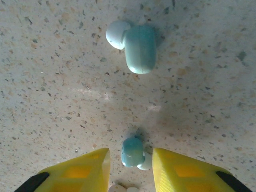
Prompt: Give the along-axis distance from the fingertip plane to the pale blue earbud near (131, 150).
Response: Looks like 0.7 cm.

